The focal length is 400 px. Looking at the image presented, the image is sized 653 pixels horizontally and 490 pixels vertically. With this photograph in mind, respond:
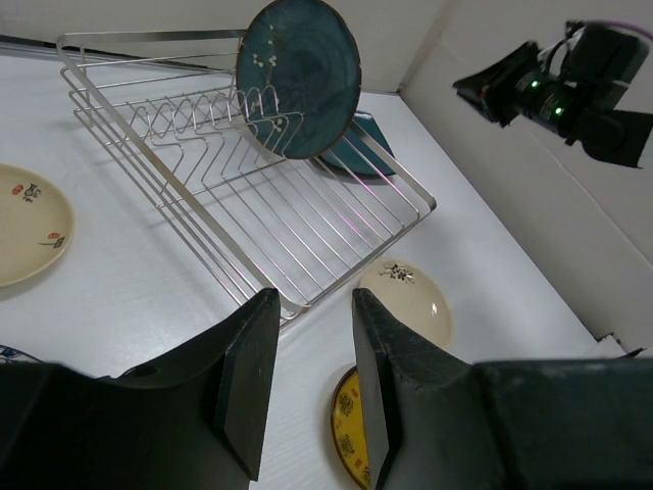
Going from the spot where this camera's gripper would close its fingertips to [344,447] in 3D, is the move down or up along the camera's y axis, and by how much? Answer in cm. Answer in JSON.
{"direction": "down", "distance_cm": 18.2}

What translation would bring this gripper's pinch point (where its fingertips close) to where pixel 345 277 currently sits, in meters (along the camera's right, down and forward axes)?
(0.026, 0.017, 0.355)

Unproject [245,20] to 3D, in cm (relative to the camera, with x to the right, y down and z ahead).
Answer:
(-14.5, -39.6, 68.3)

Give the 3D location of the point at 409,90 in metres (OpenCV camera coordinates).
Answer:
(0.205, -0.410, 1.016)

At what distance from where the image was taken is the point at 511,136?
2.739 ft

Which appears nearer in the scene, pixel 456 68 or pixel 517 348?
pixel 517 348

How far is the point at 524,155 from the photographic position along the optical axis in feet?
2.694

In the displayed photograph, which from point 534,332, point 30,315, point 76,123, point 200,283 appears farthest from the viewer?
point 534,332

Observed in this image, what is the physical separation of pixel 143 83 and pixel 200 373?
65.1 centimetres

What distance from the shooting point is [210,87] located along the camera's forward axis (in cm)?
67.0

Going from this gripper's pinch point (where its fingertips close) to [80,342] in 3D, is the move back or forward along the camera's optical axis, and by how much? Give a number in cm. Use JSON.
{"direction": "forward", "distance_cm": 20.8}

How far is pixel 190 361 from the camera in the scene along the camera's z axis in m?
0.080

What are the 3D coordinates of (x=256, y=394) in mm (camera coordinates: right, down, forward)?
(-19, 38, 106)

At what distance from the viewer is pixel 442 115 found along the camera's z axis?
955mm

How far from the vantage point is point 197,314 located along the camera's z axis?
0.423 meters

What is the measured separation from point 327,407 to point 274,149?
358mm

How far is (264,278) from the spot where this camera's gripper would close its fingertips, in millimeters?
247

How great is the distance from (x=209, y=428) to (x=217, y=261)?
421mm

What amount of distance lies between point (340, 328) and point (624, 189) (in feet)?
1.910

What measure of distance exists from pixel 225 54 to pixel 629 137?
2.059 feet

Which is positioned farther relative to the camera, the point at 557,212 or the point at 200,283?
the point at 557,212

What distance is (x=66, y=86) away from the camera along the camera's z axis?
20.81 inches

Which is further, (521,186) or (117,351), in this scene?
(521,186)

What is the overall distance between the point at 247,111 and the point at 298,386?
39.5 cm

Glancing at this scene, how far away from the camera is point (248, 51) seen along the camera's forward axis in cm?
56.5

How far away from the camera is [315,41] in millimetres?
512

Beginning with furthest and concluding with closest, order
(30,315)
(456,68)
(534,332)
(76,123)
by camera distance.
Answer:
(456,68), (534,332), (76,123), (30,315)
